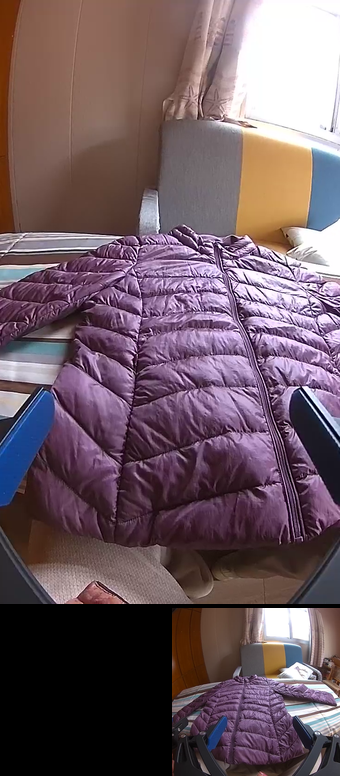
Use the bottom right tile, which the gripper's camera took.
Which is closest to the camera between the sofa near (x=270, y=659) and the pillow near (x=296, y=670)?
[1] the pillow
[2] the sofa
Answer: [1] the pillow
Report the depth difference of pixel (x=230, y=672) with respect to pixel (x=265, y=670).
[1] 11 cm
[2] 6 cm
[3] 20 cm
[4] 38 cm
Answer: [4] 38 cm
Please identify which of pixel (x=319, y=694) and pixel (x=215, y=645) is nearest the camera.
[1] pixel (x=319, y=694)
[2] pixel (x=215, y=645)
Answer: [1] pixel (x=319, y=694)
